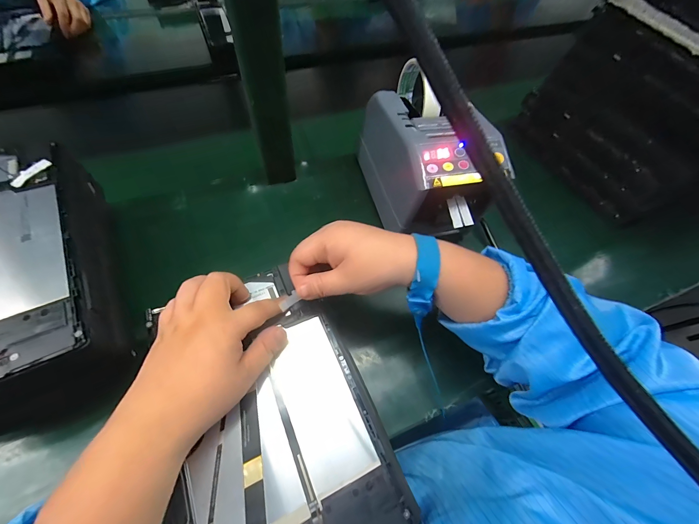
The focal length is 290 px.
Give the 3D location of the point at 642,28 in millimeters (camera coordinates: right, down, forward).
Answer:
(368, -293, 370)

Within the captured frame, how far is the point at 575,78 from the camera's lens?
43.5 centimetres

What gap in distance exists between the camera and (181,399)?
0.186 metres

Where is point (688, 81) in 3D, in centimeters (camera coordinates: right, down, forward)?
(40.4, -21.5, 35.1)

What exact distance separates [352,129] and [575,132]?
345mm

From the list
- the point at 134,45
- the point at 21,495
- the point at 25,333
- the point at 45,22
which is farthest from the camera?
the point at 134,45

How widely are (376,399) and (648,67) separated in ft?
1.738

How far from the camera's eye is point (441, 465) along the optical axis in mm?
255

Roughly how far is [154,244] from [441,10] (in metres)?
1.775

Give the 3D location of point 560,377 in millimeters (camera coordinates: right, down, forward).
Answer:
(160, 88, 224)

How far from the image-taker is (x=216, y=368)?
0.664 feet

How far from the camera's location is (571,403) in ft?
0.748

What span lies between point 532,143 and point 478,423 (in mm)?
470

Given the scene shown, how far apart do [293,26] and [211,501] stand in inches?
53.87

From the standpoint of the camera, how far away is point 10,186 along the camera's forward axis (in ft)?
0.868

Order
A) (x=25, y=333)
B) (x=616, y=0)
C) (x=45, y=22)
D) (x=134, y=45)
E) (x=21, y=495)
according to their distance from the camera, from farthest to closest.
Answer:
(x=134, y=45), (x=45, y=22), (x=616, y=0), (x=21, y=495), (x=25, y=333)

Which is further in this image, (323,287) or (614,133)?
(614,133)

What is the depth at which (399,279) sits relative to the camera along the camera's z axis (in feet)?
0.767

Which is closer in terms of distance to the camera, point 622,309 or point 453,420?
point 622,309

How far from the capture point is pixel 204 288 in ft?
0.770

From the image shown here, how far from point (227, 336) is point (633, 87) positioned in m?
0.577

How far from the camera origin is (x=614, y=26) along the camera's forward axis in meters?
0.388
